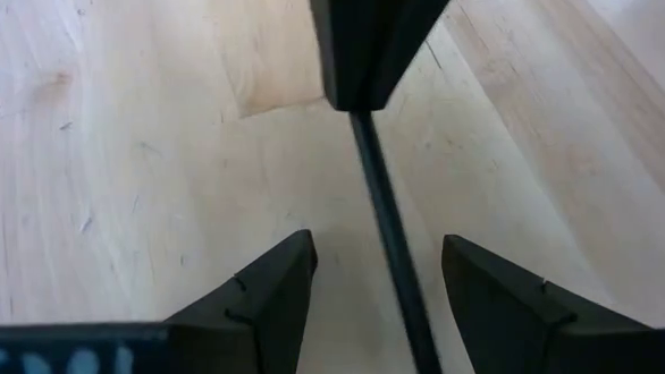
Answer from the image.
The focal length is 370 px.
(1) Figure out whether the spot at (22,136) or the spot at (165,8) is nearer the camera.
Solution: the spot at (22,136)
(2) From the camera, how far is the spot at (619,288)?
Solution: about 4.5 inches
(3) Looking at this photo, is the spot at (181,171) or the spot at (603,319) farther from where the picture was taken?
Solution: the spot at (181,171)
(4) What depth does the camera see the spot at (116,86) at?
Solution: about 4.9 inches
(5) If I'm looking through this camera, how far away is the spot at (478,203)?
Solution: about 4.7 inches
